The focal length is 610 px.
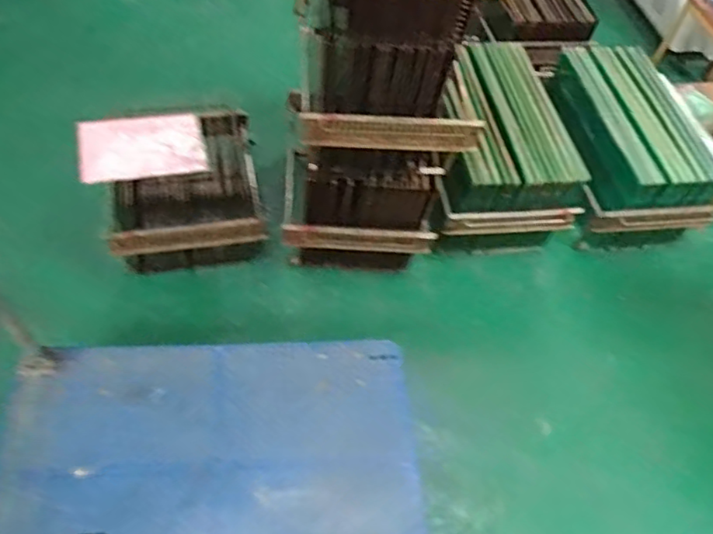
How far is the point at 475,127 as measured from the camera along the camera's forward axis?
1.470m

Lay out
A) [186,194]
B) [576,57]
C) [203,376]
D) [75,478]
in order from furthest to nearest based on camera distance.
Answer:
[576,57] > [186,194] > [203,376] > [75,478]

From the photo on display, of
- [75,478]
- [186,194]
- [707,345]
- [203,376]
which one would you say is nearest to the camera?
[75,478]

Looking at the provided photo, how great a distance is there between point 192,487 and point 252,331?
0.590 m

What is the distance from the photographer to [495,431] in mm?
1722

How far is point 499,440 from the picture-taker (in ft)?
5.608

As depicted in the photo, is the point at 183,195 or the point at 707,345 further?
the point at 707,345

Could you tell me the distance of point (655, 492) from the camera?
165.7 centimetres

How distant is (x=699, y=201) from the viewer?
73.52 inches

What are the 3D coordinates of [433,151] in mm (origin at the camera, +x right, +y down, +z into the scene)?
(191, -284, 1513)

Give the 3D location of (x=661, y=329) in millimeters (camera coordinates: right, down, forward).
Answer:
(966, 198, 1944)

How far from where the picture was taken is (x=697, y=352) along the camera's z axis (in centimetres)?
190.6

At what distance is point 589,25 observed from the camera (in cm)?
222.3

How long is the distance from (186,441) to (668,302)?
1.542 m

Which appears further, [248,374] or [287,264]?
[287,264]

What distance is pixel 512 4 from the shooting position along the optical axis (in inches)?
86.90

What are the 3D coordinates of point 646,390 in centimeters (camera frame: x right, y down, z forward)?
(88.1, 37.6, 186.3)

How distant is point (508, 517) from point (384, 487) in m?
0.465

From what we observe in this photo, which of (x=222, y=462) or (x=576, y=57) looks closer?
(x=222, y=462)

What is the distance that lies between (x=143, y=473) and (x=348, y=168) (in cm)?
82.4

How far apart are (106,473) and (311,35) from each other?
3.295 feet

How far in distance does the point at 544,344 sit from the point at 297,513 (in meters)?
1.001

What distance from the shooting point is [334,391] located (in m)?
1.438
